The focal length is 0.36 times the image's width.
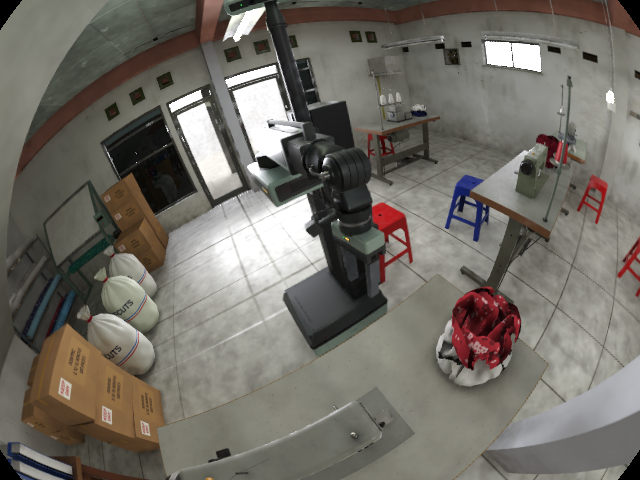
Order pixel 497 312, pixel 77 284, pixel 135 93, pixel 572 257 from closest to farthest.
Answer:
1. pixel 497 312
2. pixel 572 257
3. pixel 135 93
4. pixel 77 284

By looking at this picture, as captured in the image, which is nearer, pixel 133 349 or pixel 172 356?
pixel 133 349

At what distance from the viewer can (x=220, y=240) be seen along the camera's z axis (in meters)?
2.808

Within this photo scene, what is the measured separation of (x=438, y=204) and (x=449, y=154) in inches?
67.36

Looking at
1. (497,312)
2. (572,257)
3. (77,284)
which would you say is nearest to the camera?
(497,312)

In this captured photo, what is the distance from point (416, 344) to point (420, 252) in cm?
141.8

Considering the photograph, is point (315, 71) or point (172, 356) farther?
point (315, 71)

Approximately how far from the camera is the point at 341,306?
4.407 feet

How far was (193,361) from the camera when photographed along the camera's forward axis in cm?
149.0

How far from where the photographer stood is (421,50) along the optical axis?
10.964 ft

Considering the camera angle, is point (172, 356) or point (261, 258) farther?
point (261, 258)

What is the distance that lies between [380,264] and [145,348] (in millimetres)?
2108

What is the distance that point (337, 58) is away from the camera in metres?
3.327

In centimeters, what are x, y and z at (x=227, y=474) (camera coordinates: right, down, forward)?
(-16.9, 42.9, 23.9)

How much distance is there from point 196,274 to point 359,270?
6.552 feet

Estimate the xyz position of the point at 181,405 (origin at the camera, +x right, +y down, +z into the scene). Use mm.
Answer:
(-1030, 1231, 1182)

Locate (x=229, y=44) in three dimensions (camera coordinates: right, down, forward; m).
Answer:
(-1.397, -3.018, 2.459)

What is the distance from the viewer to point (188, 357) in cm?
152.4

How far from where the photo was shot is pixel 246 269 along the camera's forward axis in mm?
2239

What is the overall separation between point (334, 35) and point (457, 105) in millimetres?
2741

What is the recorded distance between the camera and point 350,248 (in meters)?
0.437

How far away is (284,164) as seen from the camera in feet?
1.824

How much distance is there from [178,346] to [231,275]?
2.958ft
